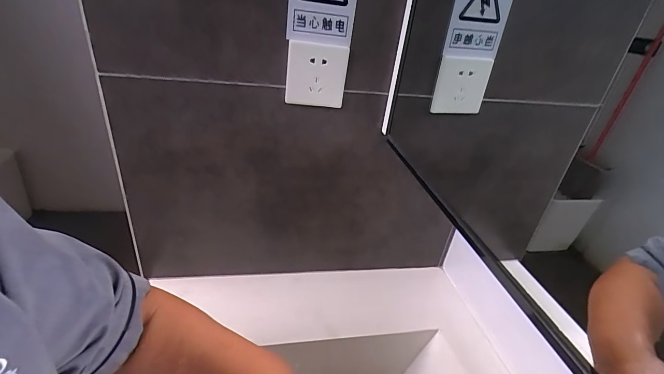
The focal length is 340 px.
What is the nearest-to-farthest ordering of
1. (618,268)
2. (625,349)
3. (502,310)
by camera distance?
(625,349) → (618,268) → (502,310)

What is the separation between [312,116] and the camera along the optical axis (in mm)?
511

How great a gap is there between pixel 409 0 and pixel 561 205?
1755mm

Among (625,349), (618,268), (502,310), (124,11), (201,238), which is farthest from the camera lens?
(502,310)

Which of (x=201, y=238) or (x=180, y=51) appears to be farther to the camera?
(x=201, y=238)

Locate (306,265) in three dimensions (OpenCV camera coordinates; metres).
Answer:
(-0.049, 0.153, 0.663)

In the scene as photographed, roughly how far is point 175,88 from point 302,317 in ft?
1.343

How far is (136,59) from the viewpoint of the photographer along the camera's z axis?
1.463 ft

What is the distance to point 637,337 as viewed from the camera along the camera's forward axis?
1.179 ft

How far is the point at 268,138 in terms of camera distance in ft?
1.669

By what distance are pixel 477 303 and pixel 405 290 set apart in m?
0.158

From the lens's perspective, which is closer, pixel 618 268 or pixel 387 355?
pixel 618 268

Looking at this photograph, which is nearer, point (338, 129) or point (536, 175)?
point (338, 129)

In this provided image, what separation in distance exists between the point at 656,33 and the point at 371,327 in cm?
193.0

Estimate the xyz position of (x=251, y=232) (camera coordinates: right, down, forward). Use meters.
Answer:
(-0.143, 0.081, 0.606)

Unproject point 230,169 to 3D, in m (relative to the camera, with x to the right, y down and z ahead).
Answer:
(-0.156, -0.027, 0.522)

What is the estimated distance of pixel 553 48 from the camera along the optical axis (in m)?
0.521

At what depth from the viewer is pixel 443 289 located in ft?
2.199

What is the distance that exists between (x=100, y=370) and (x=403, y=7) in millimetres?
494

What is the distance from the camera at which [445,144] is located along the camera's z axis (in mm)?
573

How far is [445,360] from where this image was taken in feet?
1.927

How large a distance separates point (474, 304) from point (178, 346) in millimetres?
585

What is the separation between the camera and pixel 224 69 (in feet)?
1.484
